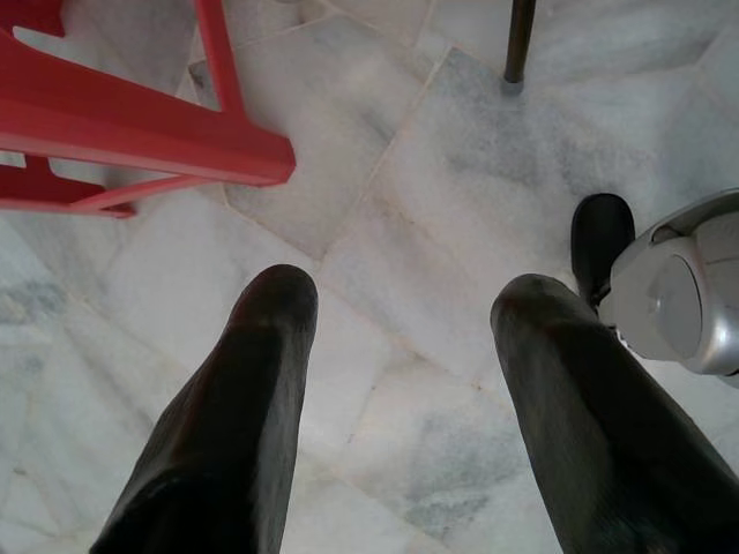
> pixel x=387, y=371 or pixel x=19, y=346 nearer to camera
Format: JSON
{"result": "pixel x=387, y=371"}
> pixel x=524, y=141 or pixel x=181, y=232 nearer to camera
Format: JSON
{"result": "pixel x=524, y=141"}
> pixel x=36, y=75 or pixel x=340, y=418 nearer to camera
Format: JSON
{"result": "pixel x=36, y=75"}
> Can you estimate how far pixel x=19, y=346 is from pixel x=340, y=141 in cm? Format: JSON
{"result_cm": 74}
> Please compute the straight-line distance between pixel x=36, y=75 and pixel x=340, y=418. [cm] Format: JSON
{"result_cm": 55}
